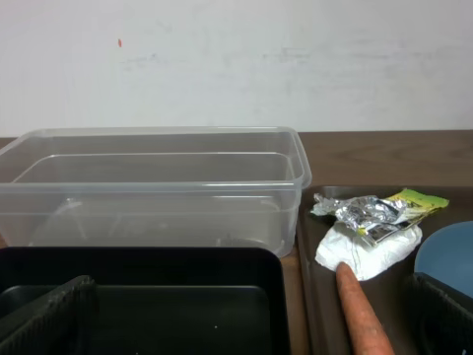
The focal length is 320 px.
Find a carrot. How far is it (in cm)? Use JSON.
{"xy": [369, 336], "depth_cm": 23.1}
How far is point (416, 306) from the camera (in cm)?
8.9
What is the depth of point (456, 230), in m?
0.300
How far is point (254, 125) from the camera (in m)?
0.618
